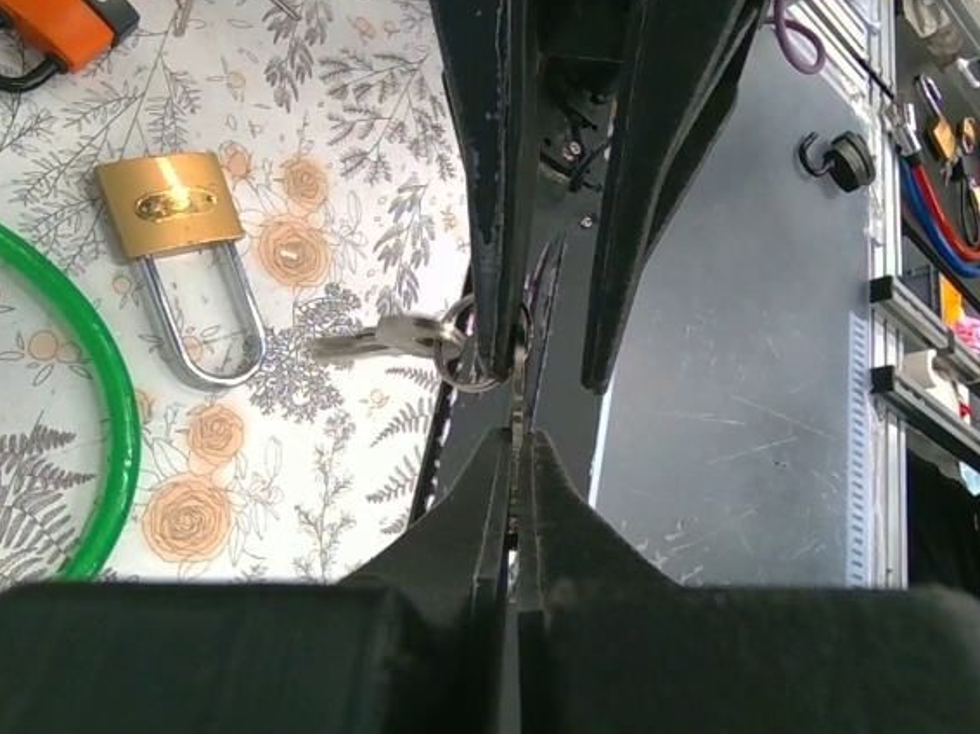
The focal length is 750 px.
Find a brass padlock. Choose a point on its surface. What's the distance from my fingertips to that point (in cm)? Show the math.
Where the fingertips would meet: pixel (515, 439), depth ≈ 14.9 cm
Brass padlock: pixel (168, 198), depth ≈ 34.9 cm
Forward = object depth - fingertip depth = 34.9 - 14.9 = 20.0 cm
Right of the fingertips ≈ -16.7 cm
Down from the fingertips ≈ -8.8 cm
Straight-line distance = sqrt(forward^2 + right^2 + down^2) = sqrt(20.0^2 + (-16.7)^2 + (-8.8)^2) = 27.5 cm
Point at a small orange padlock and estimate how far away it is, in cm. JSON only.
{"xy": [66, 9], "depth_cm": 33.2}
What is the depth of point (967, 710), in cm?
3.0
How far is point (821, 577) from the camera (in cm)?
66.9
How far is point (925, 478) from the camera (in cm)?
92.7
